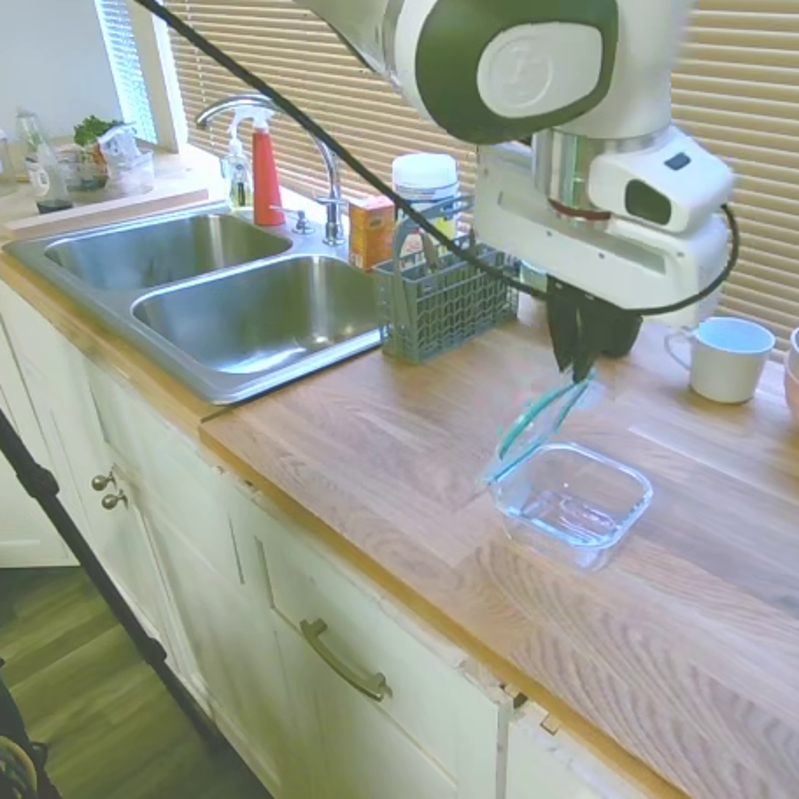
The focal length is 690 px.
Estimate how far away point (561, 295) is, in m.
0.529
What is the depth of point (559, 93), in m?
0.352
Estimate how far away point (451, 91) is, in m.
0.338
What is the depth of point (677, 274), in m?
0.436
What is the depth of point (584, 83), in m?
0.356
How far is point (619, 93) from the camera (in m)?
0.388
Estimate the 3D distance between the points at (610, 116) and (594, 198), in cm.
4.9
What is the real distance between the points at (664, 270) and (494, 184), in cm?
14.5
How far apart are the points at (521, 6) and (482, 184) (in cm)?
20.0
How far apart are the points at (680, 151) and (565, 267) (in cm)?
11.4
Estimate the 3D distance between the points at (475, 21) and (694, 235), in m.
0.182
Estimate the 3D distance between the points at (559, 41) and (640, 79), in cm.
7.3
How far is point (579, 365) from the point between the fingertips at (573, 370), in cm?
2.5
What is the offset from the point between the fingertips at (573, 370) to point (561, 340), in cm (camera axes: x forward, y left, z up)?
-2.5, 1.3, 2.4
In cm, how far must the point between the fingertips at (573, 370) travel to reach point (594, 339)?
4.4
